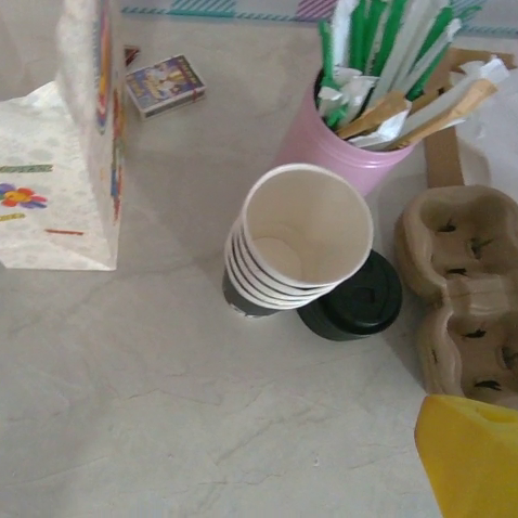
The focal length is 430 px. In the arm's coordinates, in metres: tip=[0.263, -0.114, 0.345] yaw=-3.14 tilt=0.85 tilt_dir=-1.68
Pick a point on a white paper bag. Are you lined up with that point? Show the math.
White paper bag: pixel (25, 170)
Spot straight below the gripper: (157, 429)
Offset right in the picture: about -0.090 m
Offset up in the picture: about 0.144 m
Picture right, in the arm's axes = (cos(yaw), sin(yaw)) = (cos(-3.14), sin(-3.14)) = (-1.000, -0.002)
Picture up, in the arm's axes = (-sin(yaw), cos(yaw)) = (0.002, -1.000)
Move = offset right * picture right + offset up * picture up = -0.090 * (-1.000, -0.002) + 0.144 * (0.002, -1.000) = (0.090, -0.144) m
New position = tip + move = (0.263, -0.114) + (0.090, -0.144) = (0.353, -0.258) m
Distance to move = sqrt(0.090^2 + (-0.144)^2) = 0.170 m
Lined up (within 0.02 m)? 0.170 >= 0.02, so no
